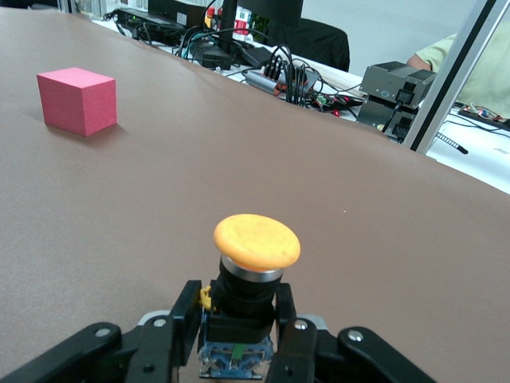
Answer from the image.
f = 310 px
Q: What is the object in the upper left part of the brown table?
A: It is a pink block.
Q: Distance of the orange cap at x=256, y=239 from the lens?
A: The camera sees the orange cap at x=256, y=239 at a depth of 127 millimetres.
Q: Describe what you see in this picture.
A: A black gripper is at a round yellow-topped object over a brown table with a pink block on it, and electronics and tangled cables sit on a white desk behind.
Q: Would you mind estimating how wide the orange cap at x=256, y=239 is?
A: The orange cap at x=256, y=239 is approximately 37 millimetres in width.
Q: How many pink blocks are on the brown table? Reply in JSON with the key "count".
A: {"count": 1}
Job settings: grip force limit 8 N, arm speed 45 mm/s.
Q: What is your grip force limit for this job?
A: 8 N
